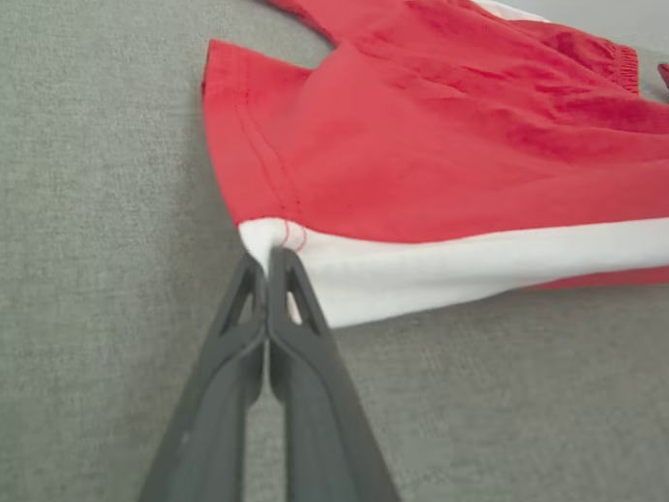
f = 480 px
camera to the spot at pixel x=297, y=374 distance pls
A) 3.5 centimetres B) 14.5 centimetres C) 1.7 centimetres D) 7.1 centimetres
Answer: D)
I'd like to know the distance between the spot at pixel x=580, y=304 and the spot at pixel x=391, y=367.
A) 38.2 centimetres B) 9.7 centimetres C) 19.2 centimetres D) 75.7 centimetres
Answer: B)
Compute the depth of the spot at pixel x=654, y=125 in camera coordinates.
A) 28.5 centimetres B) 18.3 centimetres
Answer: A)
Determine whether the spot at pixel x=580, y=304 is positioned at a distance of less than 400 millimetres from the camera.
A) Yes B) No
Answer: A)
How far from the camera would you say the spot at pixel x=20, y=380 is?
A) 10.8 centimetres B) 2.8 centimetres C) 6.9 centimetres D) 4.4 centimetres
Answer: A)
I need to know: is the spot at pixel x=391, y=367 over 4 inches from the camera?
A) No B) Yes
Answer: B)
